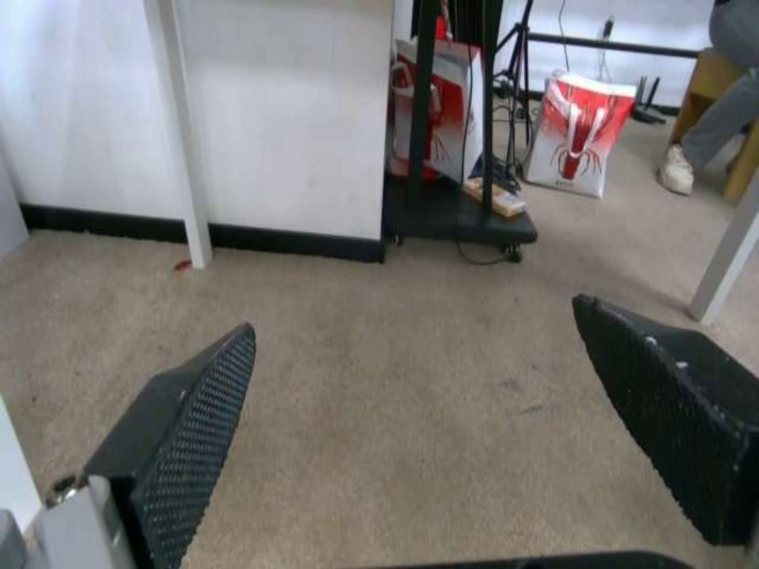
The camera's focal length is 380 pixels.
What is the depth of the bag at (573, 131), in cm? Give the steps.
Real span ≈ 26.9 cm
Edge pixels: (537, 123), (614, 142)
Apparent span = √((614 − 537)² + (142 − 123)²) = 79 px
Distance = focal length × real span / apparent span = 380 × 26.9 / 79 = 129.4 cm
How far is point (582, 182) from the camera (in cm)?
142.8
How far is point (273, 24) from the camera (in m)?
0.769
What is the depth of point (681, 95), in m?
2.657
